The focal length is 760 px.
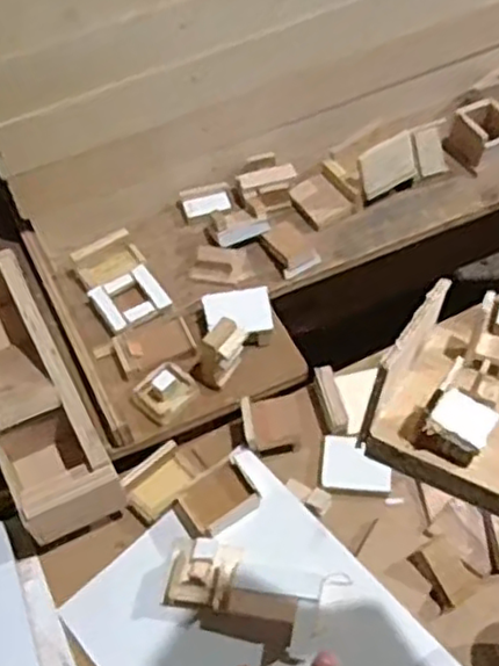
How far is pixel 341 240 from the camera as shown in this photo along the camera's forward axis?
1.035m

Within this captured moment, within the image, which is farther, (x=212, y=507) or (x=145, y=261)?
(x=145, y=261)

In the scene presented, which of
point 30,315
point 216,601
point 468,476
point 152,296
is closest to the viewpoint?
point 468,476

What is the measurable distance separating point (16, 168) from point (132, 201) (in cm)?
17.1

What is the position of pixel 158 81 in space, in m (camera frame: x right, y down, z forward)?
(-0.110, -0.300, 0.957)

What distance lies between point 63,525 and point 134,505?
0.273 feet

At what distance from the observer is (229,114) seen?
102.1cm

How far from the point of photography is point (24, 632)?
74.8 centimetres

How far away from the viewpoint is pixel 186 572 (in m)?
0.766

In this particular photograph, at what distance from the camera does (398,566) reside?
78.3cm

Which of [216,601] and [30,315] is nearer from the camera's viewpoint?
[216,601]

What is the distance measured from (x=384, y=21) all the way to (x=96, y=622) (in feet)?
2.685

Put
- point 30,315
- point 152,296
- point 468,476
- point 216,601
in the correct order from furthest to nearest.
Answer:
point 152,296
point 30,315
point 216,601
point 468,476

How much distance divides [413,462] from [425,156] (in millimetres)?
772

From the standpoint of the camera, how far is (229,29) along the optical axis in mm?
947

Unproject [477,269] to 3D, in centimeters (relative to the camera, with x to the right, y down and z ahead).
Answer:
(57.4, -15.6, 196.3)

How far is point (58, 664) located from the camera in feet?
2.400

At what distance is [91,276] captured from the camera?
97.9 cm

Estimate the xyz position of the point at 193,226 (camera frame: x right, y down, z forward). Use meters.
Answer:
(-0.077, -0.142, 1.057)

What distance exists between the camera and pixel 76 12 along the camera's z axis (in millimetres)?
852

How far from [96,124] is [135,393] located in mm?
332

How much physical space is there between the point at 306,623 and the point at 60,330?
1.480 feet

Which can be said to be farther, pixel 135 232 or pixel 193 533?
pixel 135 232
